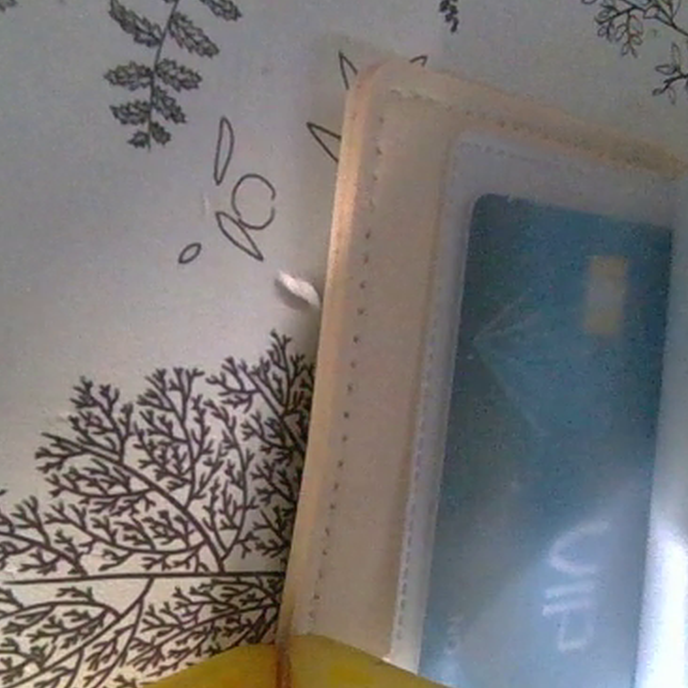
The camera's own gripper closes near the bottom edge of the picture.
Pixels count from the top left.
* **the blue credit card observed depth:** 4.1 inches.
* **gripper-frame in-plane gripper move to the blue credit card:** Right by 1.5 inches and up by 0.6 inches.
